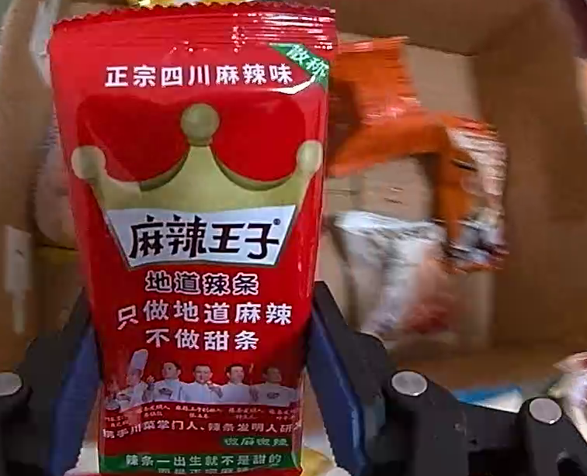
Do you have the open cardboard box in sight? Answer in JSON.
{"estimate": true}
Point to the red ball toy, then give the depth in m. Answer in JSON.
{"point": null, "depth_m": null}
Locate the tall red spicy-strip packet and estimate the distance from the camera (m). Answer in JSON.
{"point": [194, 232], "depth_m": 0.091}
